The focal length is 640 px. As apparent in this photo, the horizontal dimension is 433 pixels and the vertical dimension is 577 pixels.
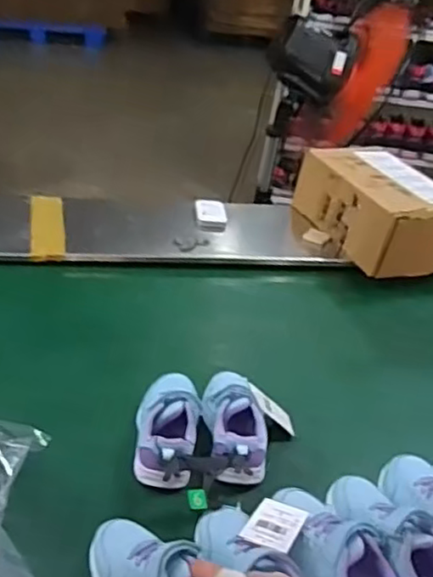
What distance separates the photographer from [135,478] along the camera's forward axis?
27.67 inches

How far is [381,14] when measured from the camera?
1669mm

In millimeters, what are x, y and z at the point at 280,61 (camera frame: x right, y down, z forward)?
(147, -542, 1703)

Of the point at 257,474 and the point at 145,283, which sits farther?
the point at 145,283

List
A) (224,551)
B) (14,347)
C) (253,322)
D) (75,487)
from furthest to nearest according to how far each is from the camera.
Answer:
(253,322) > (14,347) > (75,487) > (224,551)

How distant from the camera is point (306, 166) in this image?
4.315 feet

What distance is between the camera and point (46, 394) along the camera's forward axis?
3.538 feet

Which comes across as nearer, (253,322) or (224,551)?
(224,551)

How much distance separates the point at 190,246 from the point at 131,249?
0.355 feet

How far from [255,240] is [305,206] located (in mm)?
154

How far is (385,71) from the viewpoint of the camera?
170.5cm

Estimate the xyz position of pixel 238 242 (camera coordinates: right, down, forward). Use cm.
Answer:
(3.6, -7.9, 122.4)

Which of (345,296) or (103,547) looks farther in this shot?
(345,296)

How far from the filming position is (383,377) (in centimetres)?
112.9

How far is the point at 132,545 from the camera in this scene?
57.4 cm

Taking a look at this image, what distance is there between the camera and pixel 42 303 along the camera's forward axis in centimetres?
106.6

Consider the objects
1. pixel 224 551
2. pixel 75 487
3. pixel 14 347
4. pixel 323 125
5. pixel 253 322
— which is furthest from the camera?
pixel 323 125

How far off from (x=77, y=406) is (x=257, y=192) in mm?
934

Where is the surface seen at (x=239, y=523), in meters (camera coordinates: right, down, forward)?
(0.024, 0.237, 0.616)

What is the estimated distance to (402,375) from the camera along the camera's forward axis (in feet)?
3.683

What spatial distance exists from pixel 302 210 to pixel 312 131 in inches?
20.54

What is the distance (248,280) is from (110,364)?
290 millimetres

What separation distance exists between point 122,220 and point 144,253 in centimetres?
9.4
